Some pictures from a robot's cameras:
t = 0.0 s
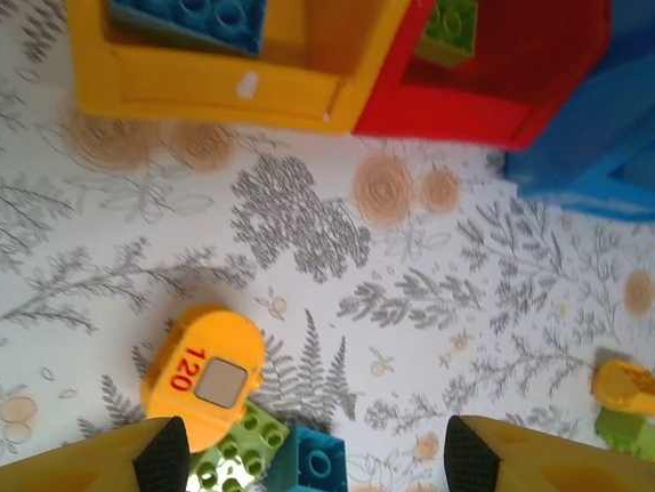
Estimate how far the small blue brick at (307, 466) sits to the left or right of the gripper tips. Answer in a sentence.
The lateral shift required before the jaws line up with the small blue brick at (307, 466) is 0.3 cm left.
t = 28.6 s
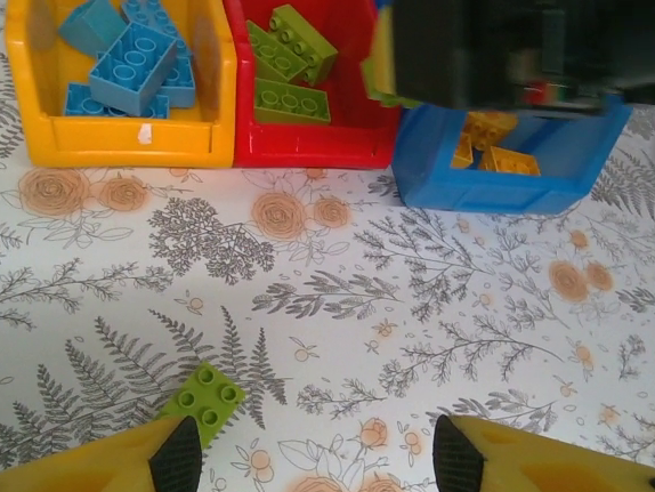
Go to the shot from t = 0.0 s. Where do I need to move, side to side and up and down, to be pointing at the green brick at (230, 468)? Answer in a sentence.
To center the green brick at (230, 468) on the tool axis, the gripper moves 4.0 cm left and 10.8 cm down.
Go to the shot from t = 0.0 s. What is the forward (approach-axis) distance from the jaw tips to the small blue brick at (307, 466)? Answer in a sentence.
Along the gripper's pointing direction, the small blue brick at (307, 466) lies ahead of the fingertips by 8.9 cm.
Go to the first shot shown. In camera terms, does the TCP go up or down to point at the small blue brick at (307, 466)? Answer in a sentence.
In the wrist camera image, pointing straight at the small blue brick at (307, 466) requires the gripper to move down.
